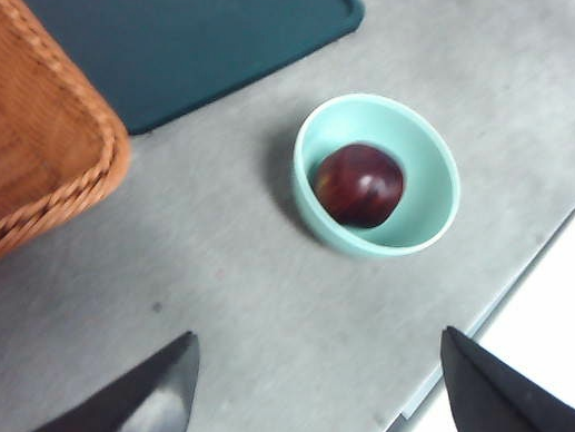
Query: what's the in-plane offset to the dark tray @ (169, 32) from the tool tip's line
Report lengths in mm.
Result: left: 117, up: 71
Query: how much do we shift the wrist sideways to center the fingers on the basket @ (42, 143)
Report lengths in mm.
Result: left: 168
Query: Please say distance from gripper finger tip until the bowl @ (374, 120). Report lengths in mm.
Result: 284
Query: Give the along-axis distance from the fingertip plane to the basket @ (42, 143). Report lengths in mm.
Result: 196
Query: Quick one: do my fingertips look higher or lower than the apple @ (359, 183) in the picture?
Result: lower
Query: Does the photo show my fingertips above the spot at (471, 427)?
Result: yes
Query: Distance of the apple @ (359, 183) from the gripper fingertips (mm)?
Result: 219
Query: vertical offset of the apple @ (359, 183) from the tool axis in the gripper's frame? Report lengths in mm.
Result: down: 22
